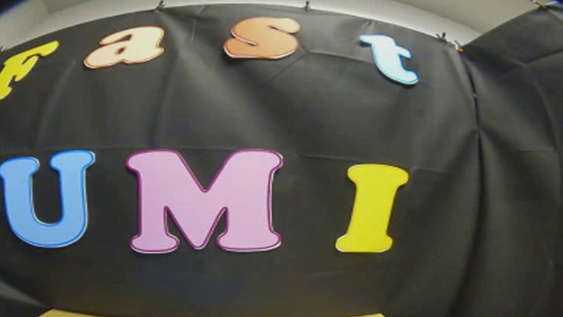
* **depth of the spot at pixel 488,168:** 645 millimeters.
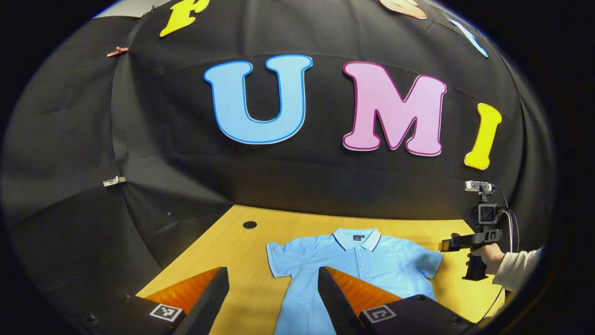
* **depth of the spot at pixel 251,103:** 518 millimeters.
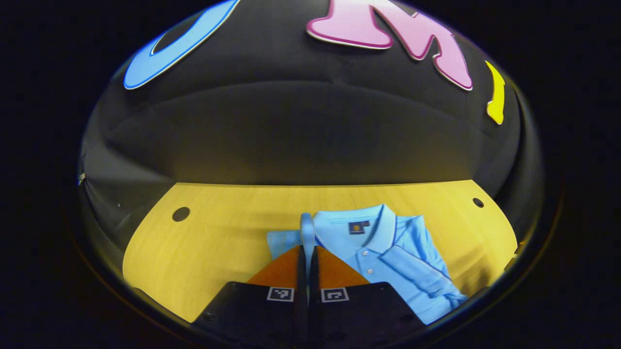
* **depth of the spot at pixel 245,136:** 237 millimeters.
